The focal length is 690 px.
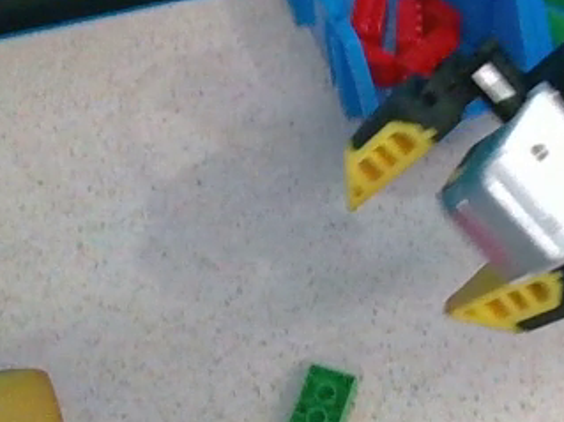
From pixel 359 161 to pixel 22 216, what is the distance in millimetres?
389

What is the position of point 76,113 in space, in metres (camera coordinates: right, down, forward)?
(-0.185, -0.090, 0.656)

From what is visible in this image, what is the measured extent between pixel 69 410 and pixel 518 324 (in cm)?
32.4

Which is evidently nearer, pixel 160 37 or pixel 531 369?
pixel 531 369

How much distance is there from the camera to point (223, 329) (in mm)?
508

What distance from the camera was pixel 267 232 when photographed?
1.800ft

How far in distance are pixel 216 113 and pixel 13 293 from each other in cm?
21.8

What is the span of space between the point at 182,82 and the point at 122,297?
22.3 centimetres

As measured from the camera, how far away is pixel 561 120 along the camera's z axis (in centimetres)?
22.2

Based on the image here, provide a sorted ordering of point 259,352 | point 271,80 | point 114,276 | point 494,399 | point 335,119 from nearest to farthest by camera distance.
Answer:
point 494,399 → point 259,352 → point 114,276 → point 335,119 → point 271,80

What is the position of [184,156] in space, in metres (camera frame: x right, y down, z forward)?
(-0.081, -0.048, 0.607)

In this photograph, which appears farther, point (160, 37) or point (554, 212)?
point (160, 37)

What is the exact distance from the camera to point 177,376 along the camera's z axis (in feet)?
1.623

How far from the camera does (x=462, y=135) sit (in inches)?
22.49

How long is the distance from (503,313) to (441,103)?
0.104 m

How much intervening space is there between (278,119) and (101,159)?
15.5 cm

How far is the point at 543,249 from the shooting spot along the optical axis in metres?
0.205

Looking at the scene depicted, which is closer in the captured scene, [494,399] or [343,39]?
[494,399]

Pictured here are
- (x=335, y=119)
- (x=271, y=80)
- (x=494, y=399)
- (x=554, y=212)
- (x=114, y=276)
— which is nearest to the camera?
(x=554, y=212)

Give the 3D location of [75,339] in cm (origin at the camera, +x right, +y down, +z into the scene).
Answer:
(-14.5, 9.1, 52.5)

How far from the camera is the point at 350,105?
1.917 ft

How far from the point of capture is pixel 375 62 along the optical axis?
1.937ft

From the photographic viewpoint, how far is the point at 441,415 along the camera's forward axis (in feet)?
1.463
